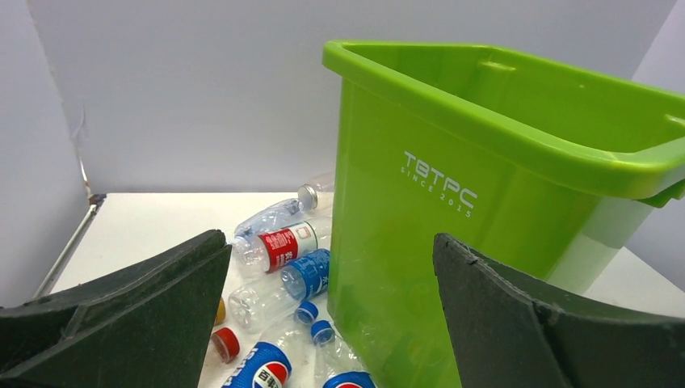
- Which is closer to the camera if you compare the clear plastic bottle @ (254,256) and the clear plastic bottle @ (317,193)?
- the clear plastic bottle @ (254,256)
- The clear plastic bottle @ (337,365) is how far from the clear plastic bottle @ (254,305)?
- 0.149m
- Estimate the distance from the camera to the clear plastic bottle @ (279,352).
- 0.415m
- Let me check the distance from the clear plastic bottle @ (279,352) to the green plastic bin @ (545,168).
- 0.355m
